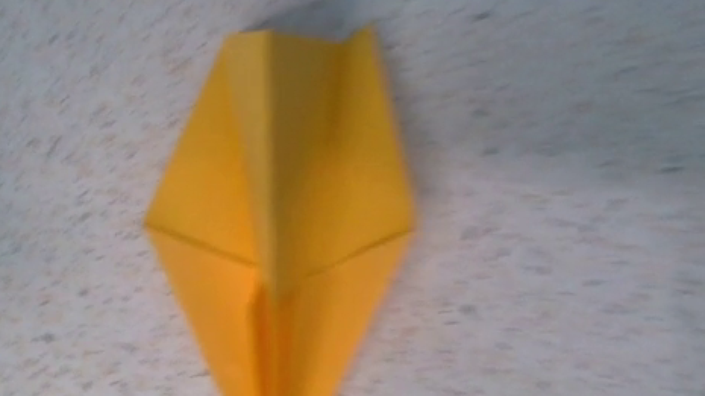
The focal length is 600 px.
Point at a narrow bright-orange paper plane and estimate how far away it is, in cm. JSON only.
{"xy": [281, 220], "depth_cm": 22.9}
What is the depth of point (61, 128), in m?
0.283
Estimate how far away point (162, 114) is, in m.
0.277
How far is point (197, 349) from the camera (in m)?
0.263
